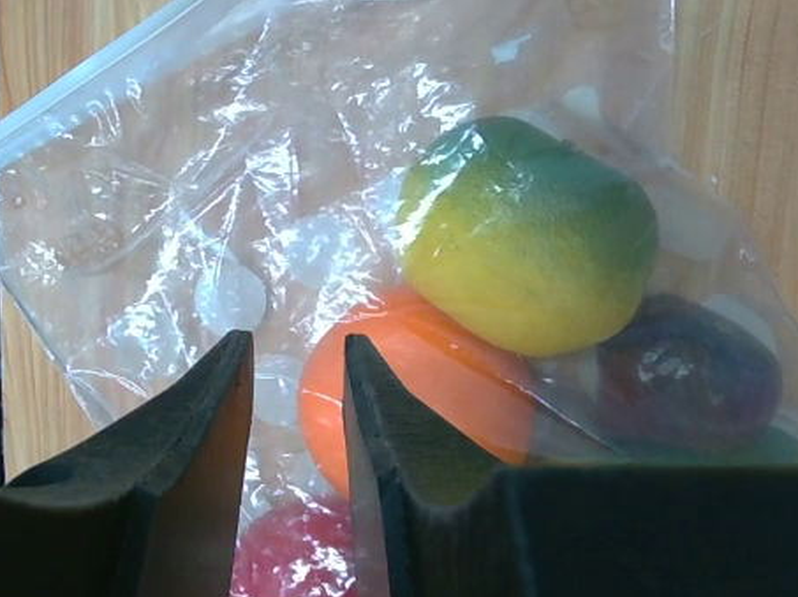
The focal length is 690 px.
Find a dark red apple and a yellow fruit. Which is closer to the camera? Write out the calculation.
Dark red apple: pixel (689, 381), depth ≈ 19.5 cm
Yellow fruit: pixel (532, 238), depth ≈ 17.2 cm
Compare the depths: 17.2 < 19.5
Answer: yellow fruit
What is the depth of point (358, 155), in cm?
25.9
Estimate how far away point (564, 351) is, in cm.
18.9
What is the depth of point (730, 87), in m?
0.22
